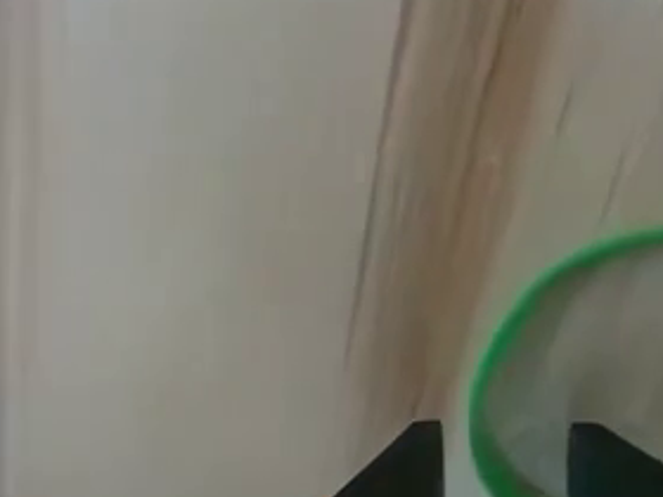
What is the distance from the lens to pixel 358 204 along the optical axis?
0.342 ft

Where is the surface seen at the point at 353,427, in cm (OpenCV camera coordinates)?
(0.3, 2.6, 11.2)

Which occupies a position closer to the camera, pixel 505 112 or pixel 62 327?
pixel 505 112

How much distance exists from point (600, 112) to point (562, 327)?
0.095ft

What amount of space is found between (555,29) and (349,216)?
0.035m

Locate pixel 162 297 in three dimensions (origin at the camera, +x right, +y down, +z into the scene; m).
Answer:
(-0.024, 0.007, 0.114)

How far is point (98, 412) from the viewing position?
12.2cm

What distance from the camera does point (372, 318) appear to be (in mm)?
108

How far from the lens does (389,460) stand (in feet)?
0.291

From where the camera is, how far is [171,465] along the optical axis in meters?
0.121

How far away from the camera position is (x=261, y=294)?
0.111m

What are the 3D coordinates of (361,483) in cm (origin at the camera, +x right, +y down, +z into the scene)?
(0.3, 2.6, 8.2)

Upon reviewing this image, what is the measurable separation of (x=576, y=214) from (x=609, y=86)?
0.016 metres

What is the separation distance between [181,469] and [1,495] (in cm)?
3.2

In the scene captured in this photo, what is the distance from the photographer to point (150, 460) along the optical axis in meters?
0.122

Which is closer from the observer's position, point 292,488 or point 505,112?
point 505,112

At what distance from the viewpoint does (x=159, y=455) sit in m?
0.121

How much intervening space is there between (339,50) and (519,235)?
3.3 cm

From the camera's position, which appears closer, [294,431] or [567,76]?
[567,76]

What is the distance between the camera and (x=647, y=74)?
9.2 cm

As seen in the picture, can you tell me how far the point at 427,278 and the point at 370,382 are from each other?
18mm
